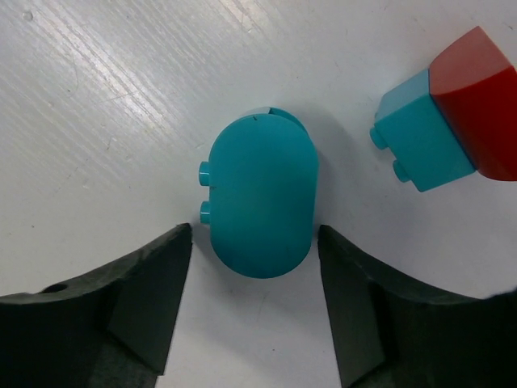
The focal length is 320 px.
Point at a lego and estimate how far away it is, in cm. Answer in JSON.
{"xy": [412, 127], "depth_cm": 10.2}
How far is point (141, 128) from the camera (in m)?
0.138
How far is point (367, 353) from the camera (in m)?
0.078
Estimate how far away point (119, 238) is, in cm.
15.7
